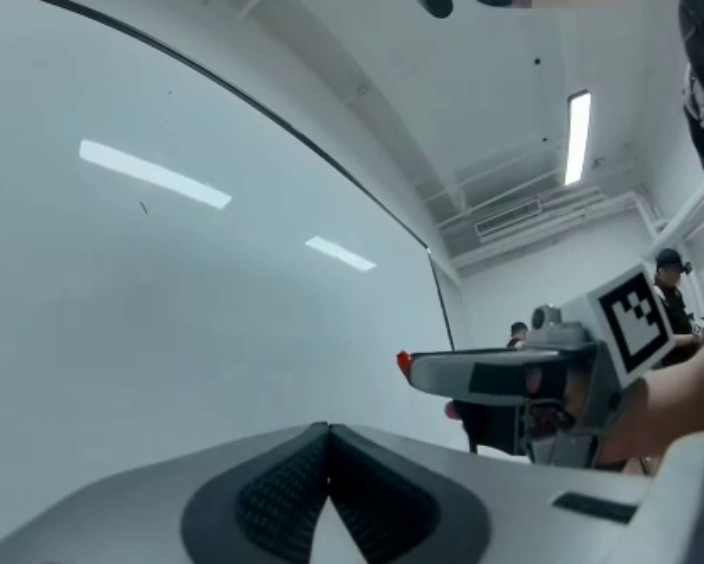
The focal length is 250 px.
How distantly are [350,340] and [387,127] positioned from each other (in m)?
2.500

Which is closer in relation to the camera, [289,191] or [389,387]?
[289,191]

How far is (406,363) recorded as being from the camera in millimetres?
184

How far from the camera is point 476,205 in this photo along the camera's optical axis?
326.1cm

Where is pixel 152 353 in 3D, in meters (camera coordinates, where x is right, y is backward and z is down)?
(-0.136, -0.140, 0.048)

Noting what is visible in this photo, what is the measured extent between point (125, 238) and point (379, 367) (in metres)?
0.344

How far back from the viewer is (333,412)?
261 millimetres

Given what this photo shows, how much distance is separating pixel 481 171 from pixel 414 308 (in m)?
2.935

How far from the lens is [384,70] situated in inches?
66.42

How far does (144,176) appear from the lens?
170 millimetres

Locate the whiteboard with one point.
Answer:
(39,287)

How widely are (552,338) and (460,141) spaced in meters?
2.827

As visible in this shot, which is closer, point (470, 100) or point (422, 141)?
point (470, 100)

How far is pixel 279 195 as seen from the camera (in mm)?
312

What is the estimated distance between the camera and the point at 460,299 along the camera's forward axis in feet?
10.919

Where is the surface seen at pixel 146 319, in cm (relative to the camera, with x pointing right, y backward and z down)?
(-14.3, -14.4, 2.5)

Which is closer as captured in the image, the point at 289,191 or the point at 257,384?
the point at 257,384

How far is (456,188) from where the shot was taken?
2.985 metres
